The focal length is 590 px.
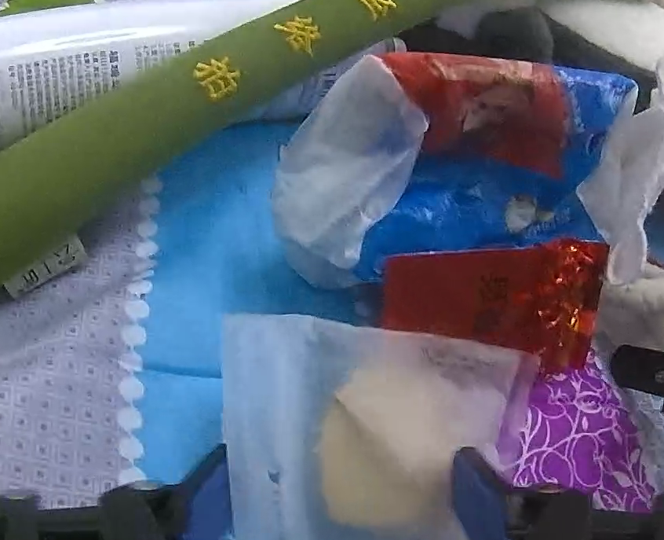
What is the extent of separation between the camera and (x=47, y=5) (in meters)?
0.25

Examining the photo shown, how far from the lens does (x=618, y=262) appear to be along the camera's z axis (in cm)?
19.3

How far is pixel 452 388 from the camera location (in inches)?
6.93

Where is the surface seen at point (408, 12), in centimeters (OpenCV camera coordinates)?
(3.0, -10.5, 22.2)

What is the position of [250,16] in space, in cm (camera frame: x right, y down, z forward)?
(-3.2, -10.1, 21.7)

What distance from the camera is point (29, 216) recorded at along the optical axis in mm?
164

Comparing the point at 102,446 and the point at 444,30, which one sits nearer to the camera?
the point at 102,446

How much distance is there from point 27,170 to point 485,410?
166 millimetres

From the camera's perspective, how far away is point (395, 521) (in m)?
0.15

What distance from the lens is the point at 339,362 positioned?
0.16 m

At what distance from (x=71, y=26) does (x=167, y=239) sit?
0.09 m

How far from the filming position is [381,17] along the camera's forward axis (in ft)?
0.71

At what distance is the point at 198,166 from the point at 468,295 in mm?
119

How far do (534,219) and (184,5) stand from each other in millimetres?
160

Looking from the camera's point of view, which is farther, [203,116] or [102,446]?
[203,116]

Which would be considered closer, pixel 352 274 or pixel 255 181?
pixel 352 274

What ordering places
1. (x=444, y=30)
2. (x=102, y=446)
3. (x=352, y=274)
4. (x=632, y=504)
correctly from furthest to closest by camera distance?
(x=444, y=30) > (x=632, y=504) > (x=352, y=274) > (x=102, y=446)

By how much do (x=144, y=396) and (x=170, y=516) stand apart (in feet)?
0.24

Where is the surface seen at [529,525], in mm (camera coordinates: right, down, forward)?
(34, 44, 91)

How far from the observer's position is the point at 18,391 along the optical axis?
0.14 metres

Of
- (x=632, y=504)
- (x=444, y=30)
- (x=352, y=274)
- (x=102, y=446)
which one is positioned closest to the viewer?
(x=102, y=446)

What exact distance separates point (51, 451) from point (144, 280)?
0.07 m

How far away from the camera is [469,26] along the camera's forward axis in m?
0.27
